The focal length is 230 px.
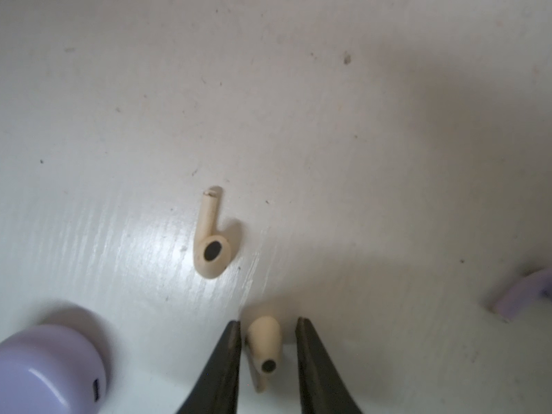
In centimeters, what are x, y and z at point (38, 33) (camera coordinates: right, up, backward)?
(-9.9, 6.7, -9.2)

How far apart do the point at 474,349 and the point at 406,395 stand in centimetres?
3.2

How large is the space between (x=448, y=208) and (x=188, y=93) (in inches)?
4.36

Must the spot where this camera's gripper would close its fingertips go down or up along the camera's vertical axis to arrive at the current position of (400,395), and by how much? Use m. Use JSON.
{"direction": "down", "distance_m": 0.026}

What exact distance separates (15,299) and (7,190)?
4.6 centimetres

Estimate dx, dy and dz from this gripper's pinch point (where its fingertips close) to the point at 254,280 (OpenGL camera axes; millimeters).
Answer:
(-5, 19, -3)

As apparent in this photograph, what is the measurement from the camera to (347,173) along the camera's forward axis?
9.3 cm

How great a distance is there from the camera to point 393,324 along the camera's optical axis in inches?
3.86

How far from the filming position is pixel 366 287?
0.318 feet

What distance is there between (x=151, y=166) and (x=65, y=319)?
0.076m

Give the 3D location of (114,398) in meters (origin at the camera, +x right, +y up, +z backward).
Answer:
(-0.074, -0.081, -0.106)

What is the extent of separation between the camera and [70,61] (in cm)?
9.2

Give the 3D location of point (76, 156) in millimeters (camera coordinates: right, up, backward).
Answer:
(-84, 20, -95)

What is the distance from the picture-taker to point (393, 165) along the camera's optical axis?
0.302 ft

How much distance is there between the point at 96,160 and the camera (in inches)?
3.72

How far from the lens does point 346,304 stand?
0.098 metres

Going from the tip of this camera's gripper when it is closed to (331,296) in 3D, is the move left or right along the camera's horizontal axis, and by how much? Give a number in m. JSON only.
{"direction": "right", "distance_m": 0.027}

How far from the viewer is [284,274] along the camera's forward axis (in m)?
0.098

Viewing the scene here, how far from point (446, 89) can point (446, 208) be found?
1.67 inches

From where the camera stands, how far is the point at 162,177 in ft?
0.310

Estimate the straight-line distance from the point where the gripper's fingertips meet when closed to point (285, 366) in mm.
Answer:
19

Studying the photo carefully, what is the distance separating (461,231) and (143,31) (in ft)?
0.479
